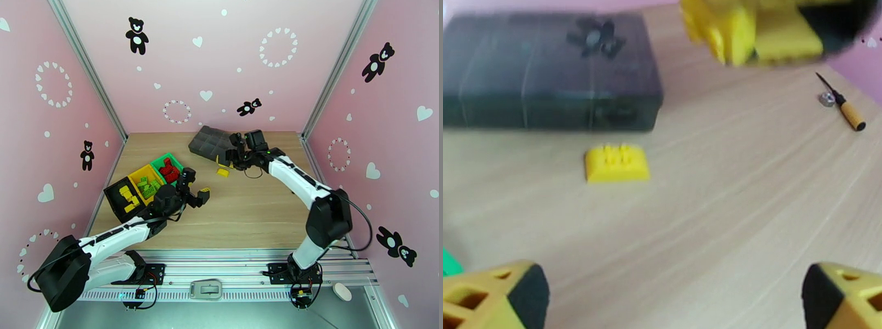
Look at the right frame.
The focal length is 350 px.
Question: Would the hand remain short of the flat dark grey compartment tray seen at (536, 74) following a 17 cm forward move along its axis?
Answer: yes

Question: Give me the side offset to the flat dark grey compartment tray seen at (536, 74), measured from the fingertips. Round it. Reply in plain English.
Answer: Close to 15 cm left.

